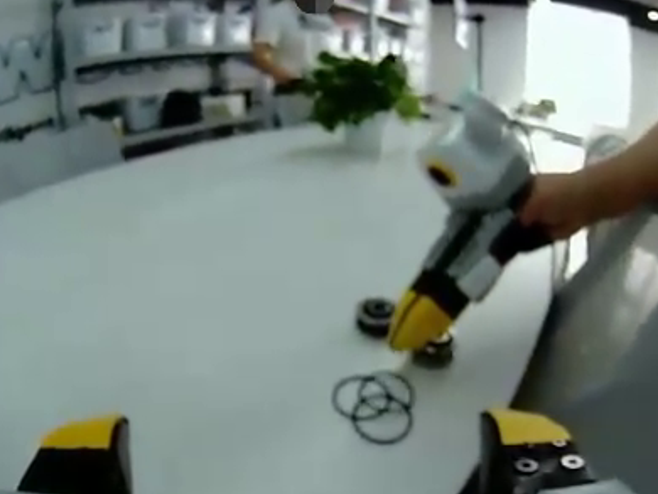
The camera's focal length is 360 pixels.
distance the point at (37,174) and the point at (46,39)
In cm, please. Answer in JSON. Answer: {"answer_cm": 159.9}
distance the point at (554,371) and the point at (132,53)
In cm, please. Answer in JSON. Answer: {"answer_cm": 230.8}
distance the point at (240,10) and the point at (407,297)
In cm, please. Answer in JSON. Answer: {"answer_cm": 318.4}
Tell which is farther away: the point at (346,344) or the point at (132,53). Answer in JSON. Answer: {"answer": "point at (132,53)"}
In this picture, how far from the camera is the point at (46,39) in cm? Answer in JSON. Answer: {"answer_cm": 157.4}
From the camera, how far is the point at (554,371) in cm? Answer in JSON. Answer: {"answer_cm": 28.1}
Distance of the point at (407,297) from the lens in cm? Answer in JSON. Answer: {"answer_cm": 27.9}
Say the depth of the point at (37,174). In cm, please. Answer in JSON. Answer: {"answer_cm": 95.3}
